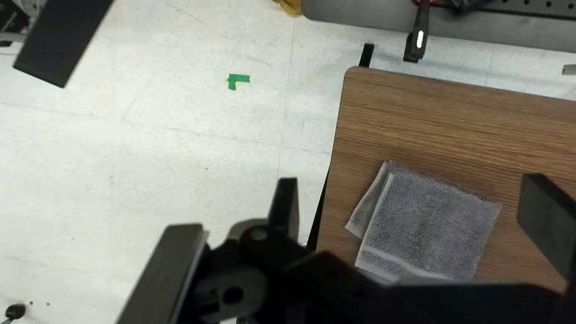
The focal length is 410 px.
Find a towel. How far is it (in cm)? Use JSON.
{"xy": [422, 222], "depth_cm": 57.7}
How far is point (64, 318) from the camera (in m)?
1.750
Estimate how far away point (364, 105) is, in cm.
60.2
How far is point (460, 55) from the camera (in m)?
1.323
